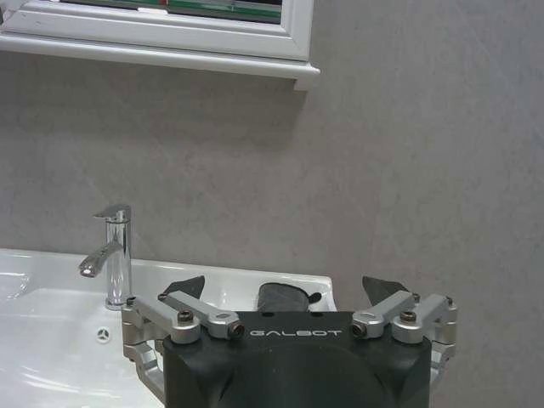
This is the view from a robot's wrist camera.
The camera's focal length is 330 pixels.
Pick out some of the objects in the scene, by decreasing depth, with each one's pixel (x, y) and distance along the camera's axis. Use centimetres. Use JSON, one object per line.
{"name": "chrome faucet", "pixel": [116, 254], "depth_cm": 58.7}
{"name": "white sink", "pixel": [60, 346], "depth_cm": 56.2}
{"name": "white wall cabinet", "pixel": [145, 36], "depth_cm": 50.6}

